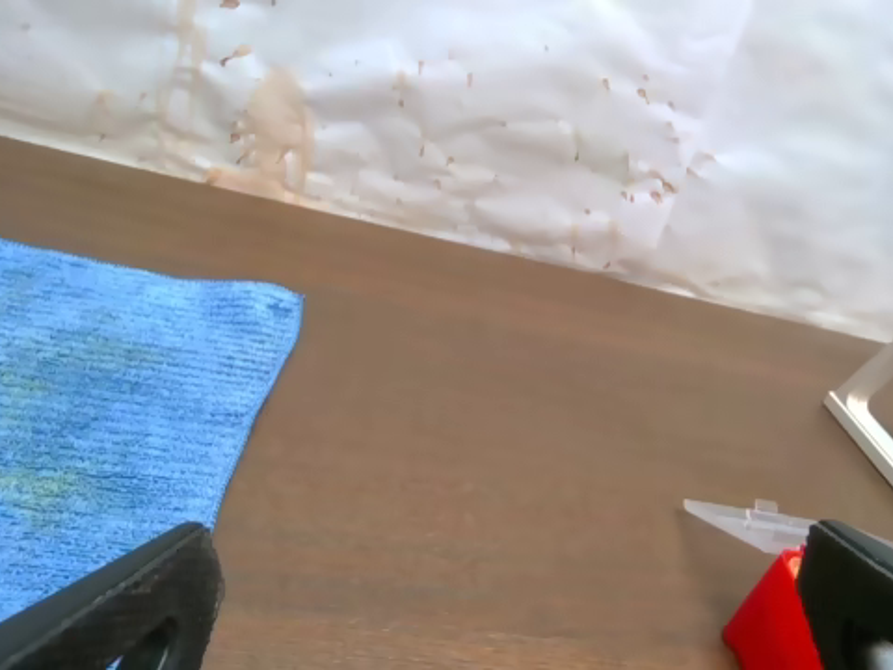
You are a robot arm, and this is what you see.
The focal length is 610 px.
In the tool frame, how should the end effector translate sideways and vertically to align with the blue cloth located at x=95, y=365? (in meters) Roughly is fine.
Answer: left 0.23 and down 0.08
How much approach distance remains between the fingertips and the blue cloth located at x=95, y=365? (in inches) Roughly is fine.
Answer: 8
